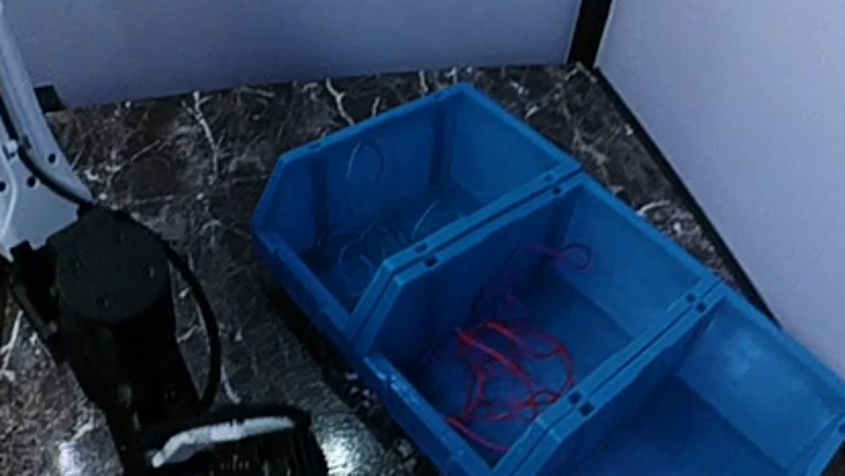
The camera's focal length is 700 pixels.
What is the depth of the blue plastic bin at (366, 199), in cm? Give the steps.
Physical size: about 25.0 cm
Edge pixels: (276, 279), (502, 110)
Size in pixels = sqrt((502 - 276)^2 + (279 - 110)^2) = 282 px
Depth = focal length * physical size / size in pixels = 700 * 25.0 / 282 = 62.1 cm
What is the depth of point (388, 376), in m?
0.49
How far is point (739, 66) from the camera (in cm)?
68.9
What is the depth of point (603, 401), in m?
0.44
